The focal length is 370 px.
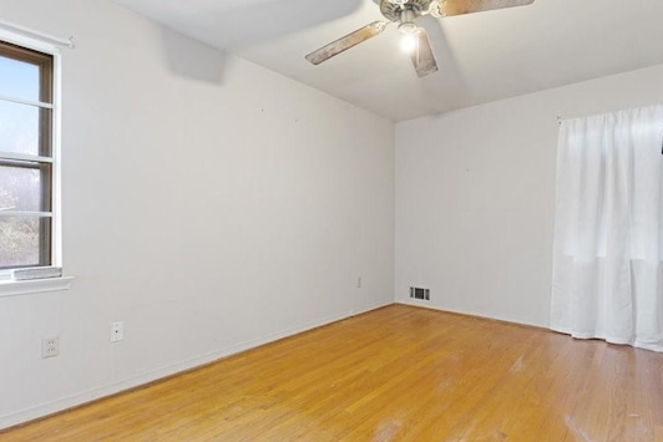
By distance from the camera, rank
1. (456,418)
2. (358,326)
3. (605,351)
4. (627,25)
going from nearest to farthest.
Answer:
(456,418) → (627,25) → (605,351) → (358,326)

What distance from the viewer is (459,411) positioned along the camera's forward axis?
6.89 ft

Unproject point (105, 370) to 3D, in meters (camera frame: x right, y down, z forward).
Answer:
(-1.40, 0.93, 2.41)

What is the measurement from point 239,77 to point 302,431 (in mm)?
2678

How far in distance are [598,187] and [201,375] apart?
375cm

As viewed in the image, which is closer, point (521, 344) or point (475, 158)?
point (521, 344)

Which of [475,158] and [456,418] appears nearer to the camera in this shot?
[456,418]

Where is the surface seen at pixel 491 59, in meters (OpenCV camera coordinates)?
(1.35, -1.36, 2.96)

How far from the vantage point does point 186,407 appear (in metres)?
2.24

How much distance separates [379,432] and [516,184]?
3022 mm

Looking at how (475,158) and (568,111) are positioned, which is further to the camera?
(475,158)

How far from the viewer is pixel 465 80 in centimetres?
341

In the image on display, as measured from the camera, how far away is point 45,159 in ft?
7.38

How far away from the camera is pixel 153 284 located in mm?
2637

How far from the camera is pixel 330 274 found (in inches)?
158

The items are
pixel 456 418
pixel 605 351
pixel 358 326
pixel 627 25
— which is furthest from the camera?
pixel 358 326

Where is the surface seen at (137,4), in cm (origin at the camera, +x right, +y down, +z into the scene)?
(-123, -139, 242)

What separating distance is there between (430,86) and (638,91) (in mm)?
1858

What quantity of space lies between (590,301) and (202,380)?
343 centimetres

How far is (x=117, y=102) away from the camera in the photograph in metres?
2.45

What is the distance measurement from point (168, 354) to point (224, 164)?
1.47 m

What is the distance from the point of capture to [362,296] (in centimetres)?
441

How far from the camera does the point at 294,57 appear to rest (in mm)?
3112
